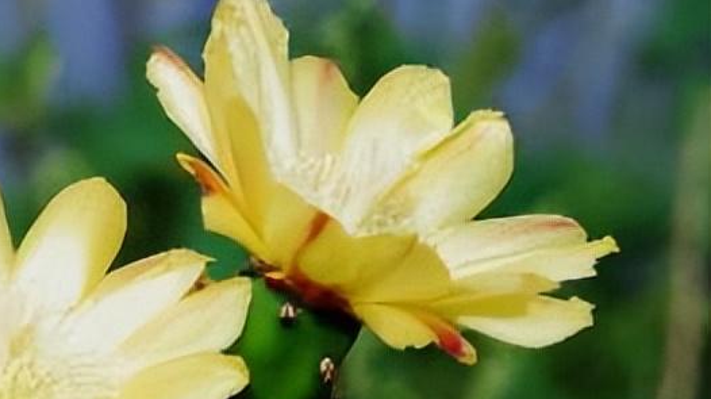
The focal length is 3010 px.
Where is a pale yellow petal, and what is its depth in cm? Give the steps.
Location: (523, 248)
Opposite edges: (437, 245), (617, 249)
Apparent size = sqrt((617 - 437)**2 + (249 - 245)**2) = 180 px
Actual size ~ 2.7 cm
Depth = focal length * actual size / apparent size = 3010 * 2.7 / 180 = 45.2 cm
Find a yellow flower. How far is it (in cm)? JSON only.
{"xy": [0, 341], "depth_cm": 45.3}
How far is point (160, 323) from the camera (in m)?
0.44
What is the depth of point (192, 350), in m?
0.43
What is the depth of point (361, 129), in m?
0.47
